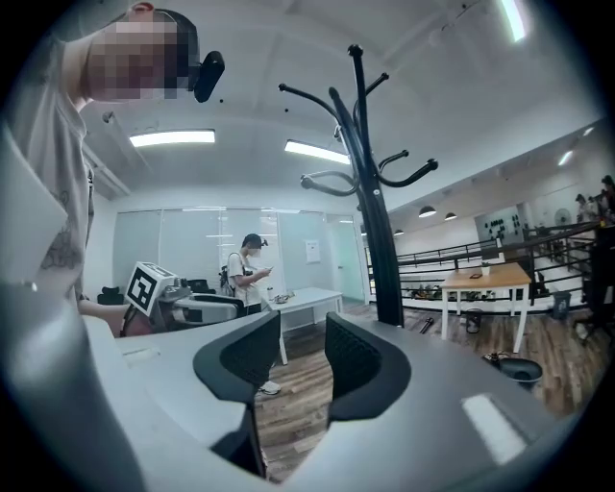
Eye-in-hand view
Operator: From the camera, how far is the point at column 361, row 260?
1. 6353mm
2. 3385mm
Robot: 2.
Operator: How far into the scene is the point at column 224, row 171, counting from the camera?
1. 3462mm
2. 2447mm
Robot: 2.
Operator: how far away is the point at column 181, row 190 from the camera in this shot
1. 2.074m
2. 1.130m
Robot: 1.
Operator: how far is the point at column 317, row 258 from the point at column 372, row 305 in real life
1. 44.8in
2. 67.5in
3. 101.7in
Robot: 2.
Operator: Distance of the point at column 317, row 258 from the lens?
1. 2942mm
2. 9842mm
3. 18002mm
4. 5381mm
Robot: 1.
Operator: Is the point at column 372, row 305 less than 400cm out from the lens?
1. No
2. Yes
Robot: 2.
